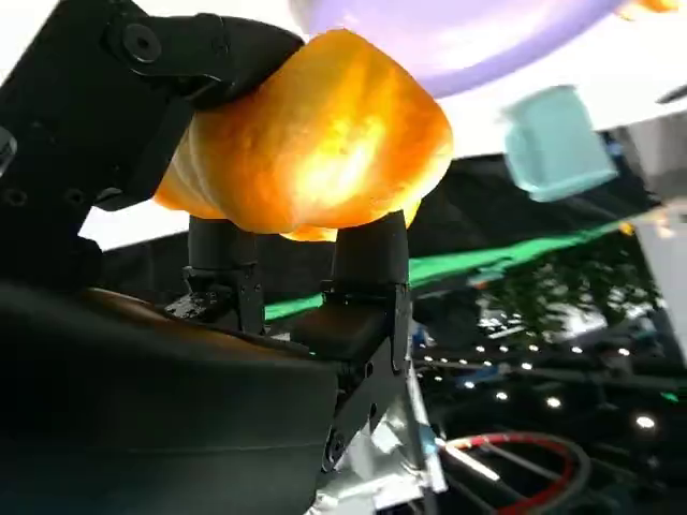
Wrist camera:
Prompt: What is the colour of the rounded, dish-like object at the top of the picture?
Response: The dish-like object is light purple.

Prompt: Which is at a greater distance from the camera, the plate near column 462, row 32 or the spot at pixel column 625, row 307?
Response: the spot at pixel column 625, row 307

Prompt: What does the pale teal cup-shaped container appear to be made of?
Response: Plastic, by its appearance.

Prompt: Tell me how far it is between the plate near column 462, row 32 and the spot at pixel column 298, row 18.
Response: 0.4ft

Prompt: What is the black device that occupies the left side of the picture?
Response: A robotic gripper.

